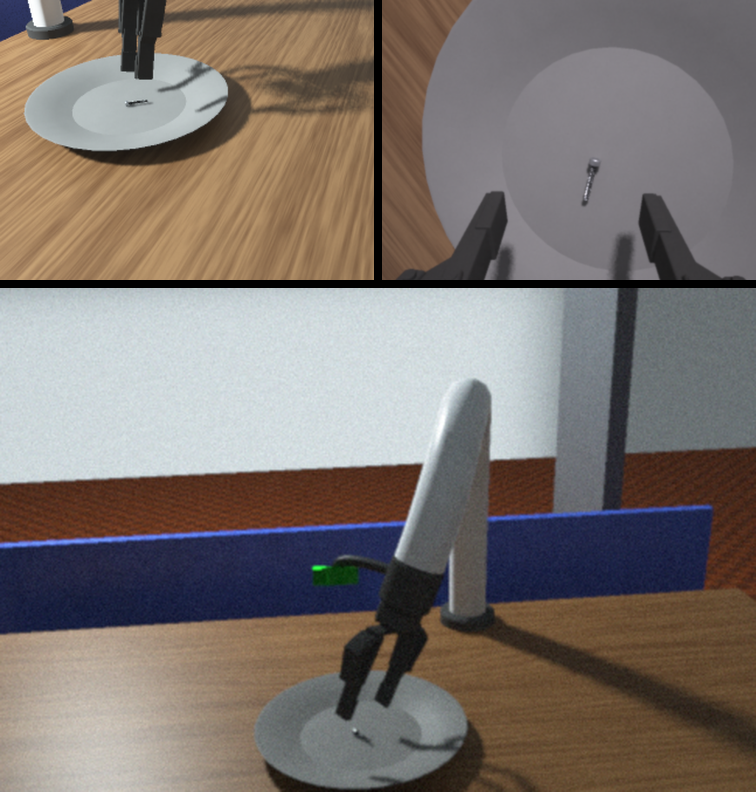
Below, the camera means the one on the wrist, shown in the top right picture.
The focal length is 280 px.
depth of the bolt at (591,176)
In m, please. It's roughly 0.183 metres from the lens.
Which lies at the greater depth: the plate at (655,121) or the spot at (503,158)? The spot at (503,158) is the farther one.
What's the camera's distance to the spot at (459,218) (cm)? 21.2 centimetres.
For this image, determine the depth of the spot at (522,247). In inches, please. Close to 8.3 inches.
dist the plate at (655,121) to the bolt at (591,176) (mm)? roughly 53 millimetres
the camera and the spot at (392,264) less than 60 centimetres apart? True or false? True
